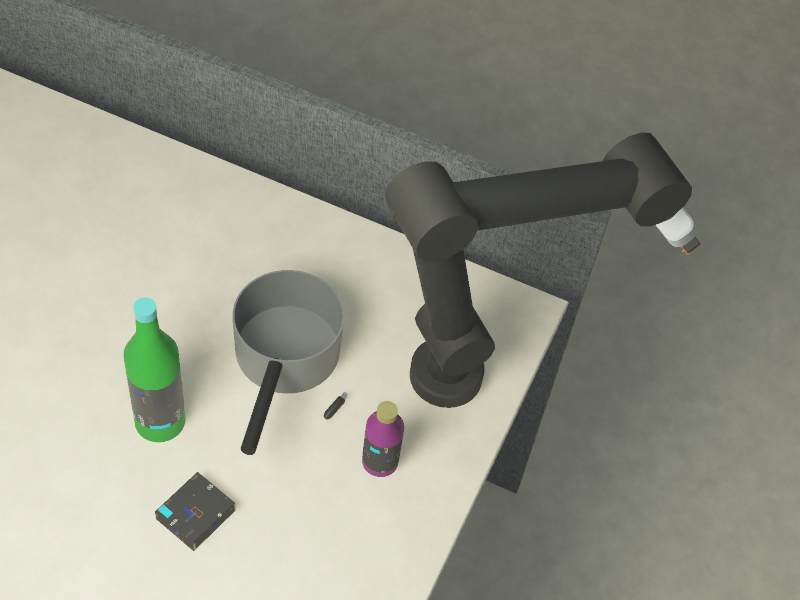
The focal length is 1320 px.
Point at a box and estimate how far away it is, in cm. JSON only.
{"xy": [195, 511], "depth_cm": 188.5}
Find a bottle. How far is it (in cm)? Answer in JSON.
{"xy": [383, 440], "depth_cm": 188.4}
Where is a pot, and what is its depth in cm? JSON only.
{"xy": [285, 332], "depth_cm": 210.1}
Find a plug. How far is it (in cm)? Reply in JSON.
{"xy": [335, 406], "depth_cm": 202.0}
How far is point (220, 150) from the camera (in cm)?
243.6
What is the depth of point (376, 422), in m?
1.877
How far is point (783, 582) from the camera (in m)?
2.847
